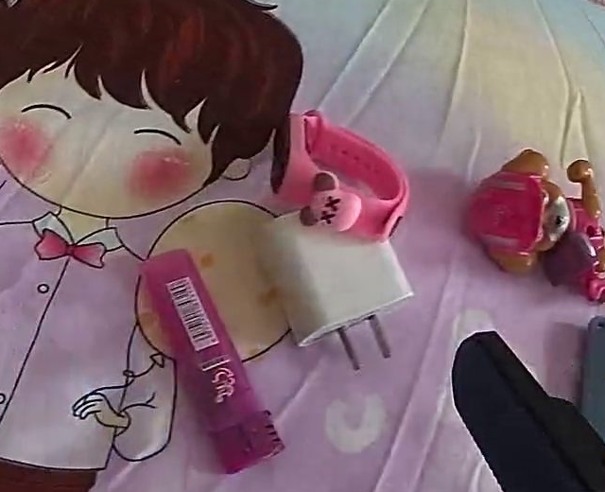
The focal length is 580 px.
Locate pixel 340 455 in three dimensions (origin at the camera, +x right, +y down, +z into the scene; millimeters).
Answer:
(15, 71, 189)

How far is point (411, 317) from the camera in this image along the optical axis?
218 millimetres

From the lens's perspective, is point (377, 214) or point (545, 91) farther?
point (545, 91)

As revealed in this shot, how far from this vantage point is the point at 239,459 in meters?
0.17

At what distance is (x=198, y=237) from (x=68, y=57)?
100 millimetres

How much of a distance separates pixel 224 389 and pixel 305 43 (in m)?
0.17

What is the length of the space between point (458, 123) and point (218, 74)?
114 millimetres

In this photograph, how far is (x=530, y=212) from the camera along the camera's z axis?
0.693ft

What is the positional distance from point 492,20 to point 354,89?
11.6cm

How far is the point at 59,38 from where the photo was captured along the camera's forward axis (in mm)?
229

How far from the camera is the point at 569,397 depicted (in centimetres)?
21.8

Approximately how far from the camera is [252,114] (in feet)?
0.78

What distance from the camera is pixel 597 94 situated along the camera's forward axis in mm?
301

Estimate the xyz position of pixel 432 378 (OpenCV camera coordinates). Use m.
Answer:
(0.049, 0.050, 0.209)

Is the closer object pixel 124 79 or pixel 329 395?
pixel 329 395

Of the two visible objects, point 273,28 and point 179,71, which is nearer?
point 179,71

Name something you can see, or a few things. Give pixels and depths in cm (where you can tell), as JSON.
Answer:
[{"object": "white charger", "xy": [338, 276], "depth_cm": 19.3}, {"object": "pink watch", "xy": [342, 175]}, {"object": "purple tube", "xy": [211, 362], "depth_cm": 18.4}]

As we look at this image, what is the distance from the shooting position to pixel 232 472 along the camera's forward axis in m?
0.18
